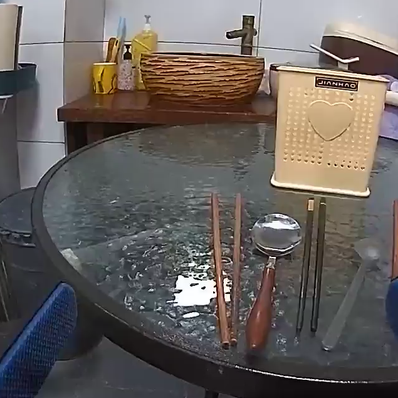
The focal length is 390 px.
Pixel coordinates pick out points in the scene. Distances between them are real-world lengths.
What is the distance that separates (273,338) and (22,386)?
7.64 inches

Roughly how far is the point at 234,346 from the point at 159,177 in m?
0.329

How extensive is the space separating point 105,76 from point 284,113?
0.943m

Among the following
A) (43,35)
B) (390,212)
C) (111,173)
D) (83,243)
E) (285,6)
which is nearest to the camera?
(83,243)

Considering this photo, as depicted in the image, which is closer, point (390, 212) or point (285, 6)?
point (390, 212)

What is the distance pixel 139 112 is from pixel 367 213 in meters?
0.732

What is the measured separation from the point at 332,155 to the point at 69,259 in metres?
0.339

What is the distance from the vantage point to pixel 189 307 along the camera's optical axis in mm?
276

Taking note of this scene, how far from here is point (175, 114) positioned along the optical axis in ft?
3.308

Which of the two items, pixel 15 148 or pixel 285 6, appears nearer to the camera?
pixel 15 148

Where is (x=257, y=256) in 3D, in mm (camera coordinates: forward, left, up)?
(344, -52, -53)

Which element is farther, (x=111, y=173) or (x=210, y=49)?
(x=210, y=49)

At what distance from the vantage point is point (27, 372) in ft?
0.267

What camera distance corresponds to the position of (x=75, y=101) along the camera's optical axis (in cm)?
113.3

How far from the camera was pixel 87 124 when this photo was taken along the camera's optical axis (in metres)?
1.056

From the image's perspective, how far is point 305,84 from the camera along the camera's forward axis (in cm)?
44.4

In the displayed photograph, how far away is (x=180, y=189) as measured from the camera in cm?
48.8

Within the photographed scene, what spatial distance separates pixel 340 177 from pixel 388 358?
11.88 inches

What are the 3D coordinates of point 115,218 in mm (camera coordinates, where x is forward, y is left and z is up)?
(408, 91, -22)

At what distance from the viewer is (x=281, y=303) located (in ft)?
0.915

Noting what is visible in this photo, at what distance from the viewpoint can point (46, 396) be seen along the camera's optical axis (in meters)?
0.909

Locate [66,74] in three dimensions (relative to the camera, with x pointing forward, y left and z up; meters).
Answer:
(1.056, 0.400, 0.362)

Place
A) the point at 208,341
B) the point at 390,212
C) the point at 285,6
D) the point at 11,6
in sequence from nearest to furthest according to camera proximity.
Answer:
the point at 208,341, the point at 390,212, the point at 11,6, the point at 285,6
